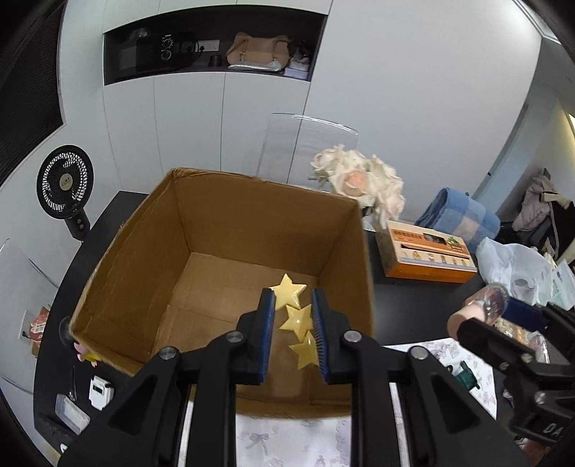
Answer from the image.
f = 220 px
(1) Does the spot at pixel (x=272, y=245) or the spot at pixel (x=388, y=109) sit farther from the camera?
Solution: Looks like the spot at pixel (x=388, y=109).
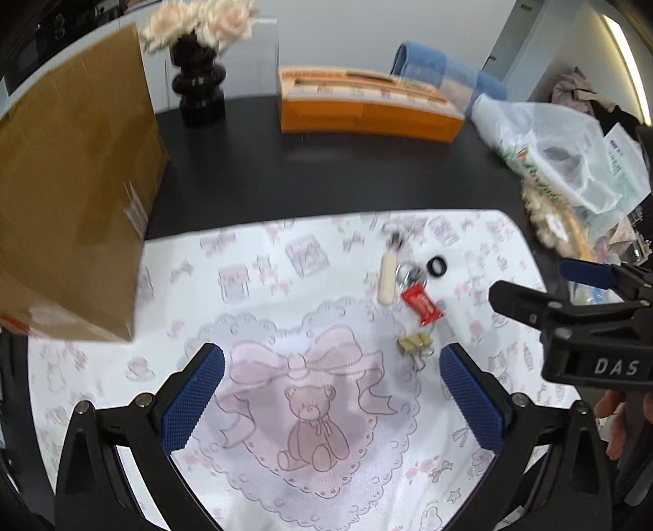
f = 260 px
(2) Does the spot at pixel (x=486, y=273) or the spot at pixel (x=458, y=166) sit farther from the camera?
Solution: Looks like the spot at pixel (x=458, y=166).
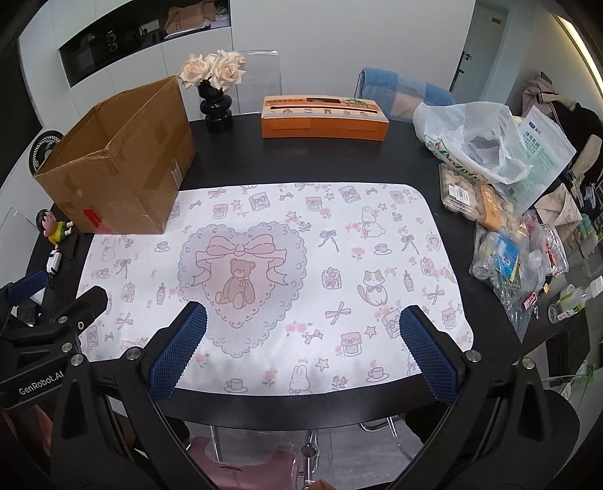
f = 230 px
(3) Does the spot at pixel (x=425, y=397) or the spot at pixel (x=415, y=84) sit farther from the camera?
Solution: Looks like the spot at pixel (x=415, y=84).
